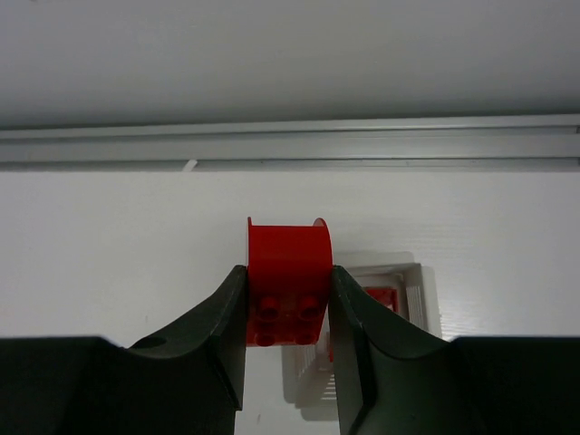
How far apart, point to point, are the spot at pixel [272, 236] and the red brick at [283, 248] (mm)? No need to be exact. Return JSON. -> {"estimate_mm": 7}
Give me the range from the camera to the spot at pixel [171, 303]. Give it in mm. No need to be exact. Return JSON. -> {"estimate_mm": 328}
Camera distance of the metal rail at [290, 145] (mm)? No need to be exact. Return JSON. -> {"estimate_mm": 336}
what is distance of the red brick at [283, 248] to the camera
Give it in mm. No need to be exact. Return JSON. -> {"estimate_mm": 136}
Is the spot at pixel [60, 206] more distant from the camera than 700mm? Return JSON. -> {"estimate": false}
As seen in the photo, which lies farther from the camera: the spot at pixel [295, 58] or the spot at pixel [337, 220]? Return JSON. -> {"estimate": "spot at pixel [337, 220]"}
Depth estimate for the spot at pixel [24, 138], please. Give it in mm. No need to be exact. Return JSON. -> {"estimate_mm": 390}
